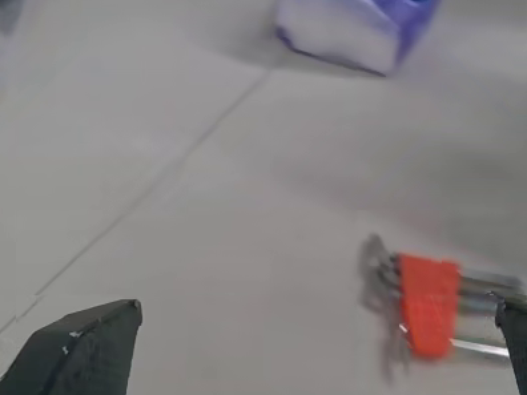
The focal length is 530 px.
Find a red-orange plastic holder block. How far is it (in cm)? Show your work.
Position in the image: (429, 281)
Endpoints: (402, 306), (457, 306)
Size in the image = 457 − 402 = 55 px
True size ≈ 2.3 cm
Depth = focal length × true size ÷ size in the image = 530 × 2.3 ÷ 55 = 22.2 cm
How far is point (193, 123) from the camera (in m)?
0.313
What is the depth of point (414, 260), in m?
0.236
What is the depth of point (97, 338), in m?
0.079
